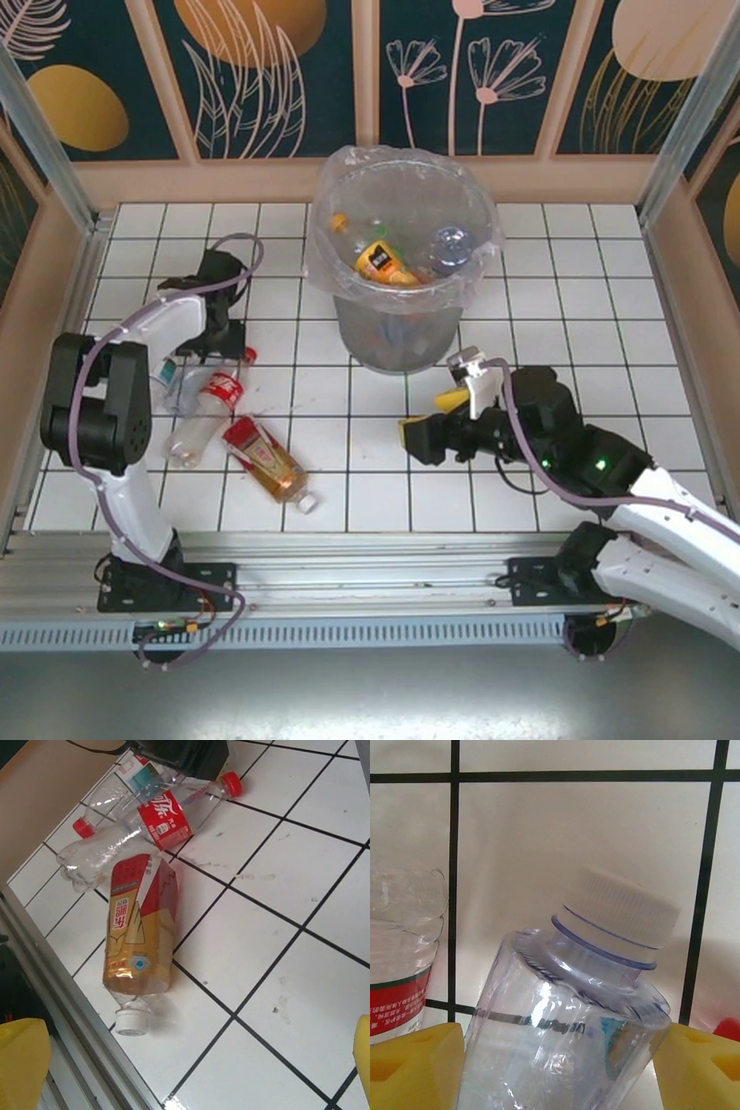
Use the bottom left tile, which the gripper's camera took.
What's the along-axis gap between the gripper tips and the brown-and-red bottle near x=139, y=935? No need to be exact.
0.22m in the pointing direction.
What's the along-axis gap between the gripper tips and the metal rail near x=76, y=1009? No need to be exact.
0.24m in the pointing direction.
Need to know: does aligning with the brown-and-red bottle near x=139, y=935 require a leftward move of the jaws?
yep
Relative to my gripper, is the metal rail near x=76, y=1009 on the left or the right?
The answer is left.
